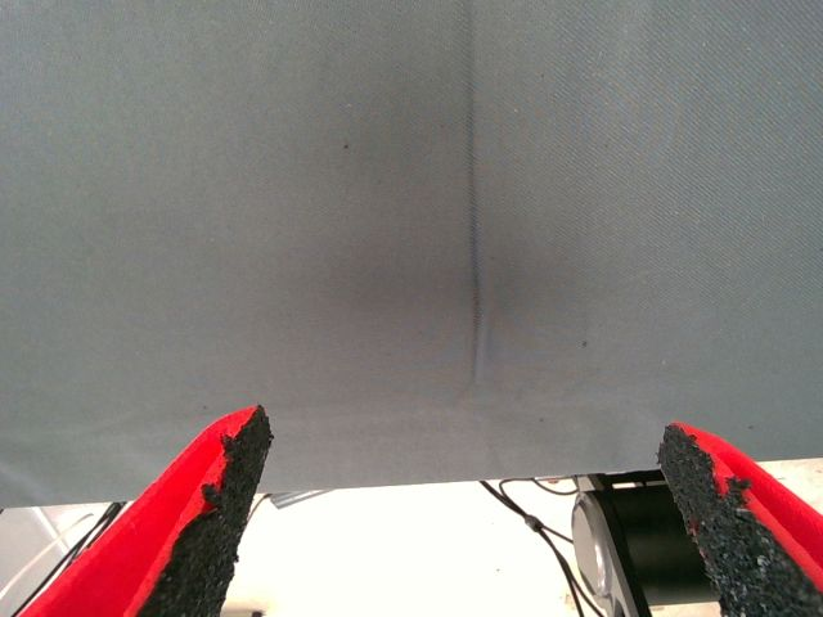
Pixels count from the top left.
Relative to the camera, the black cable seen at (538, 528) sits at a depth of 71 centimetres.
